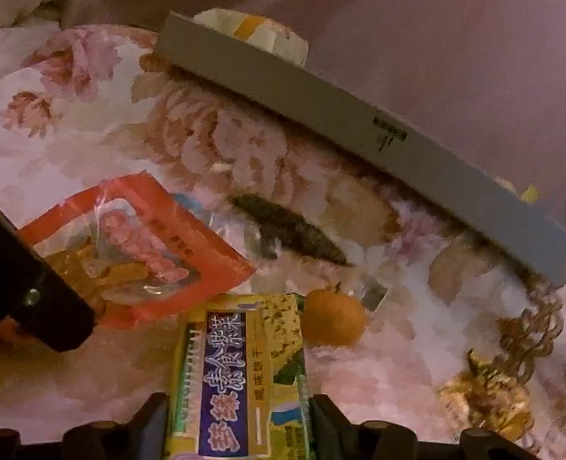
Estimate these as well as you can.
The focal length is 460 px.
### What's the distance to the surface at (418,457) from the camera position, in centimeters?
8.3

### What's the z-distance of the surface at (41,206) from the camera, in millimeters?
228

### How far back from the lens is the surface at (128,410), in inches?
6.1

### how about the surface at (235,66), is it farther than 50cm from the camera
No

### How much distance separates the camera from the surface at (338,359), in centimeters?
22.0

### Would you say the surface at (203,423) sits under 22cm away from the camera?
Yes

